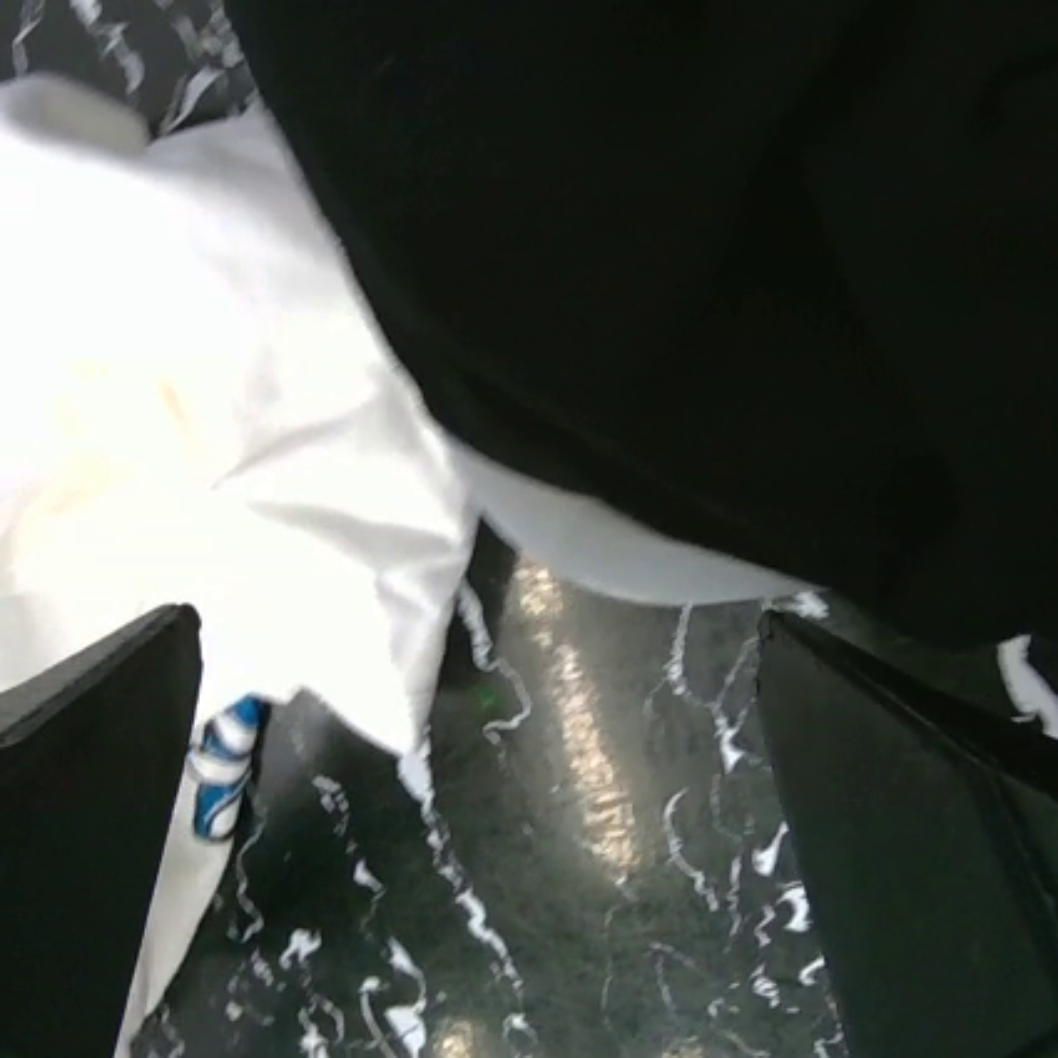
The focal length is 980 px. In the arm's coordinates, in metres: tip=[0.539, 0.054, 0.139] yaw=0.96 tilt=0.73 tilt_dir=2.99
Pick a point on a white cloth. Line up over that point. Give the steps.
White cloth: at (138, 402)
Where the gripper would land: (649, 479)
Error right in the image ≈ -0.113 m
Error up in the image ≈ 0.024 m
Image right, in the arm's axes = (cos(yaw), sin(yaw)) = (cos(0.96), sin(0.96)) = (0.574, 0.819)
Image up, in the arm's axes = (-sin(yaw), cos(yaw)) = (-0.819, 0.574)
Move = error right × image right + error up × image up = -0.113 × (0.574, 0.819) + 0.024 × (-0.819, 0.574) = (-0.085, -0.079) m
Target = tip + move = (0.539, 0.054) + (-0.085, -0.079) = (0.454, -0.025) m
Distance to move = √((-0.085)² + (-0.079)²) = 0.116 m
Lined up before the move (within 0.02 m)? 0.116 ≥ 0.02, so no
